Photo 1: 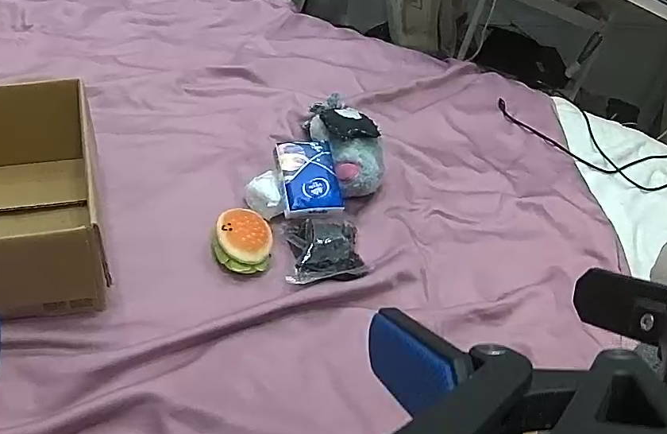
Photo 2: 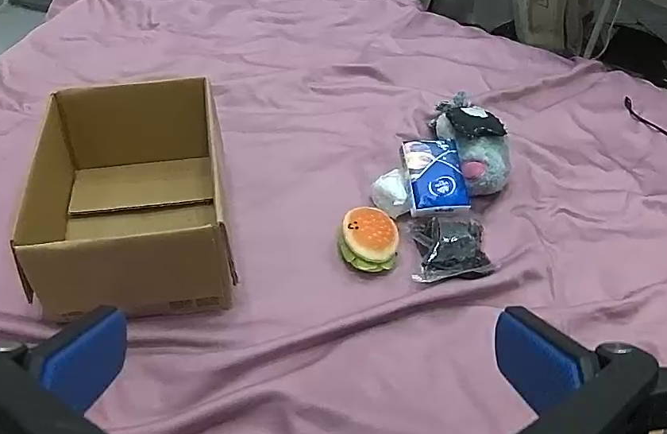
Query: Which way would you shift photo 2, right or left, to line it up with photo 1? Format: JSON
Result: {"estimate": "left"}
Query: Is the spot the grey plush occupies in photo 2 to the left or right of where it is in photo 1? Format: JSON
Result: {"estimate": "right"}
